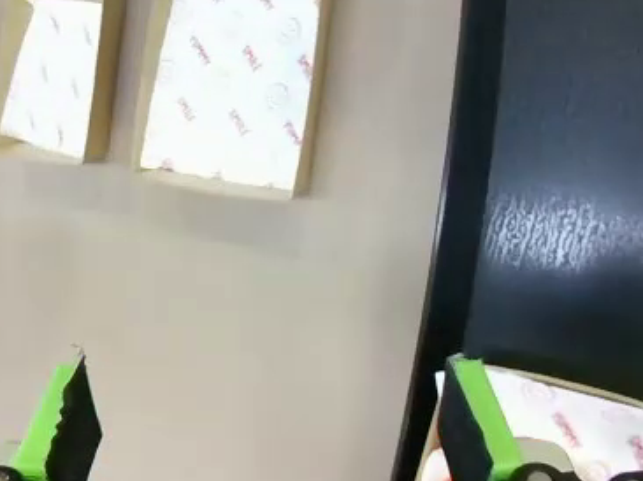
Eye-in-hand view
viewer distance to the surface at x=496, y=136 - 13.2 inches
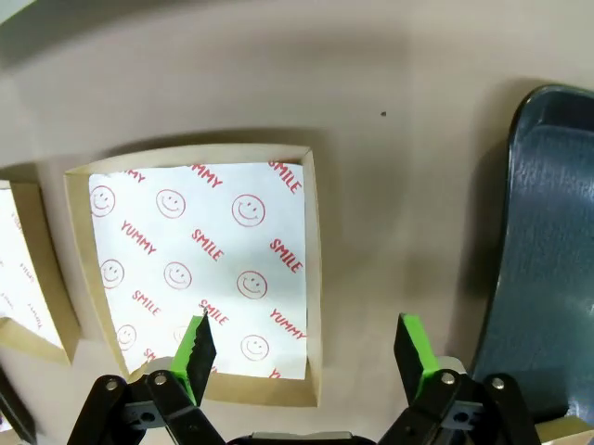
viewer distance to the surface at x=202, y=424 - 2.9 inches
